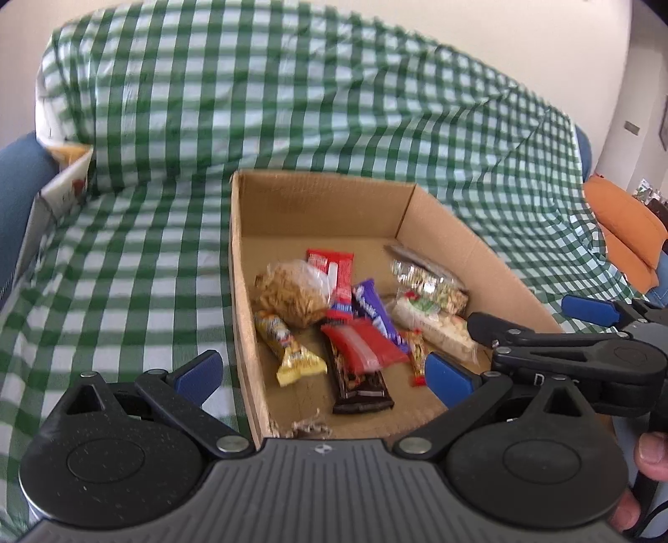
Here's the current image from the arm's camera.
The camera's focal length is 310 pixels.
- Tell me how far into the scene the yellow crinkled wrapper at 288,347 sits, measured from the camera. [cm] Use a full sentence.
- The distance from the camera to the yellow crinkled wrapper at 288,347 is 24.9 centimetres.
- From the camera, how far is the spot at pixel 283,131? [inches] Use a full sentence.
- Along the camera's viewing axis, the spot at pixel 283,131 is 22.3 inches out.
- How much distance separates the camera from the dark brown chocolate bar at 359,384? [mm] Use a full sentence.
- Relative to the camera, the dark brown chocolate bar at 359,384 sits at a depth of 266 millimetres.
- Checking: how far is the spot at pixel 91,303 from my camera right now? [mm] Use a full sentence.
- From the viewpoint of this photo, the spot at pixel 91,303 is 312 millimetres away.
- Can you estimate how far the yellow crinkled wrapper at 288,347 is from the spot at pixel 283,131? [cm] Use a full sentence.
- A string stretched from the spot at pixel 283,131 to the yellow crinkled wrapper at 288,347 would measure 47.4 centimetres.
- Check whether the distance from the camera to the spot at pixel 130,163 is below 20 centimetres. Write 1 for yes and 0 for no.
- 0
